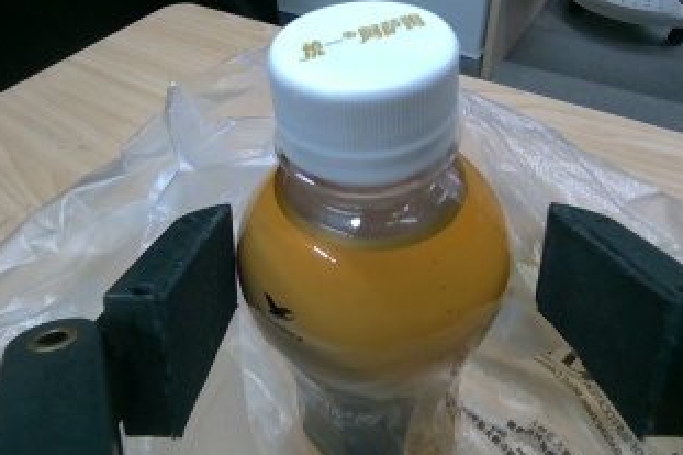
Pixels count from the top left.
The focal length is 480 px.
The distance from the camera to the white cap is 0.07 m.
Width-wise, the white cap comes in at 0.03 m.
